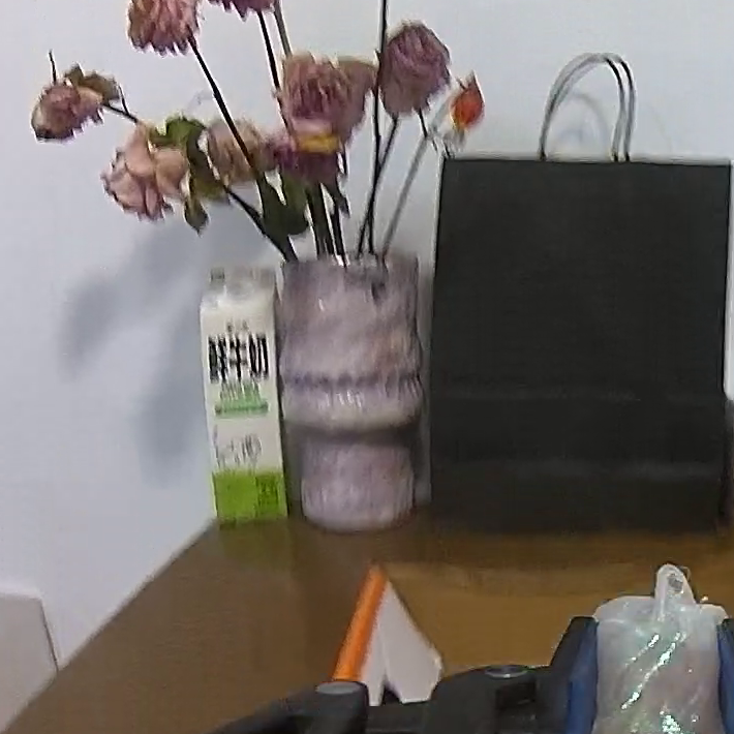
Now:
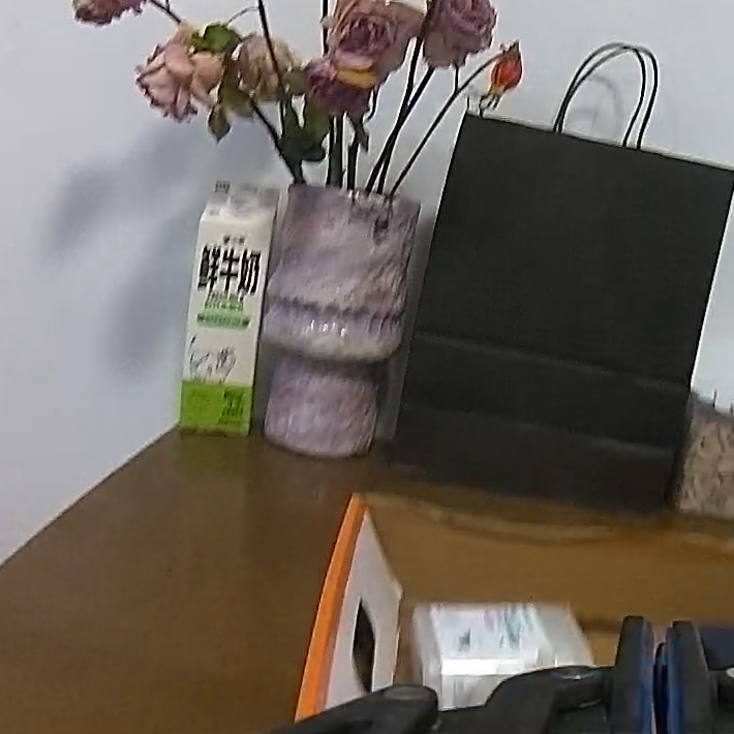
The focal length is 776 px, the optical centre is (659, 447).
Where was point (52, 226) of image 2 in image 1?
[64, 343]
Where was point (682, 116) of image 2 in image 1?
[671, 118]
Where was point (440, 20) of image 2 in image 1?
[393, 68]
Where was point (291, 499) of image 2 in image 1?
[337, 577]
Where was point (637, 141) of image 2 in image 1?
[624, 152]
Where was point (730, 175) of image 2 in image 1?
[724, 170]
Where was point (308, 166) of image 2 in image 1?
[296, 241]
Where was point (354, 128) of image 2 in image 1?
[331, 194]
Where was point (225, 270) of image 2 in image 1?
[234, 358]
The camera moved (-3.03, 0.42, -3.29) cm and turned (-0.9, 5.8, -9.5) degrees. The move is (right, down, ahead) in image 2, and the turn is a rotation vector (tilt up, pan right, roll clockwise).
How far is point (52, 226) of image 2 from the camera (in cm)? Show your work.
Match in image 1: (64, 343)
Lens distortion: too large to triangulate
Depth ≈ 63.4 cm
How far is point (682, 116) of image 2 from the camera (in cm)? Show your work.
Match in image 1: (671, 118)
Lens distortion: too large to triangulate
Depth ≈ 73.3 cm
